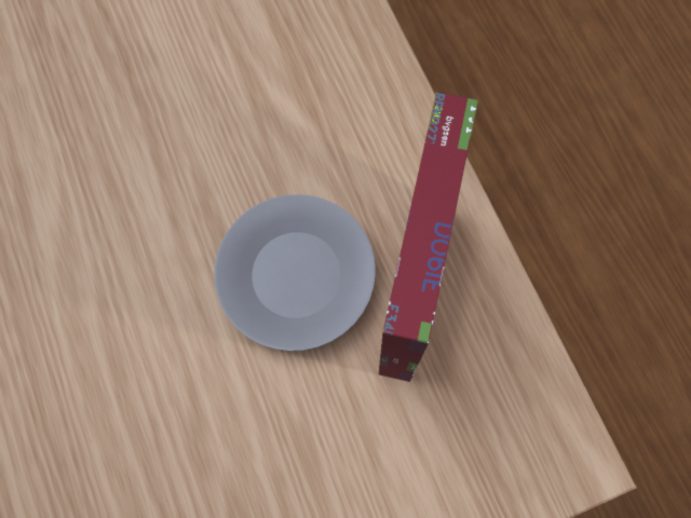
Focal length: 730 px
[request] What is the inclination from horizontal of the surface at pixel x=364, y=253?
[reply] About 26°.
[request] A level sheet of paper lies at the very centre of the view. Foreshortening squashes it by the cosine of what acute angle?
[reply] About 16°.
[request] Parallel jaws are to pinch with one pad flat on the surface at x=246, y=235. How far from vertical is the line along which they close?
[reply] About 27°.
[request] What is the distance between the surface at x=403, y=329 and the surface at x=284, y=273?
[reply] About 253 mm.
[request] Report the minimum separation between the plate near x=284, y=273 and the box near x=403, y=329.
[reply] About 21 mm.
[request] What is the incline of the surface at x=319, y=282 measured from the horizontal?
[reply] About 0°.
